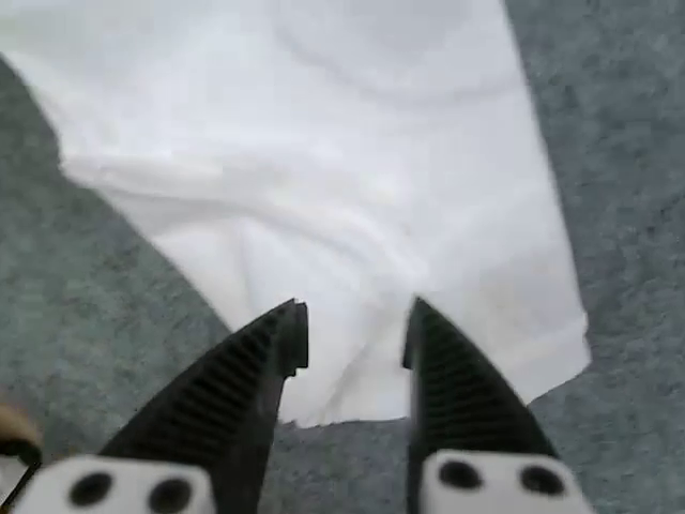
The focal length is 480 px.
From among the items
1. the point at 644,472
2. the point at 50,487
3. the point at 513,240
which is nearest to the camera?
the point at 50,487

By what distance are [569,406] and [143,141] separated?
0.684 ft

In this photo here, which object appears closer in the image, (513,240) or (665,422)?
(513,240)

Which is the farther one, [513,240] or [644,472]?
[644,472]

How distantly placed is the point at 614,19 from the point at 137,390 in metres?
0.231

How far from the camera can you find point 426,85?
15.9 cm

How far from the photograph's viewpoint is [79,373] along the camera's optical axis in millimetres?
216

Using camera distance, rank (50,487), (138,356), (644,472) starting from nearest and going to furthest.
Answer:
1. (50,487)
2. (138,356)
3. (644,472)

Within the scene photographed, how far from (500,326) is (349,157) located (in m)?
0.094

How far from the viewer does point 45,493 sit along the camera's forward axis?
7.1 cm

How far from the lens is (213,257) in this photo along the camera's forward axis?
7.35 inches

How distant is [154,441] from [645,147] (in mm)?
175

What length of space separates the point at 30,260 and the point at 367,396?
14.9 cm

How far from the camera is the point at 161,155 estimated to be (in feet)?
0.553

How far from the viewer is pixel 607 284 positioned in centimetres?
19.2

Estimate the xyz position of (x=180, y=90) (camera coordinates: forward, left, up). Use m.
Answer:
(0.159, 0.051, 0.052)

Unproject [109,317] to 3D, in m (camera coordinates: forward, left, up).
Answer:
(0.200, 0.093, -0.027)

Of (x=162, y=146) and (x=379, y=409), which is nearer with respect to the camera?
(x=162, y=146)

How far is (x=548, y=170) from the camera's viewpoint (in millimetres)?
171

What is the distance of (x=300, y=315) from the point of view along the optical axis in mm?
128

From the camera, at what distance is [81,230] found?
182mm

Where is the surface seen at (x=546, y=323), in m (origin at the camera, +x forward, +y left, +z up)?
(0.200, -0.086, -0.030)

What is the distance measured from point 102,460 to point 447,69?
141 mm
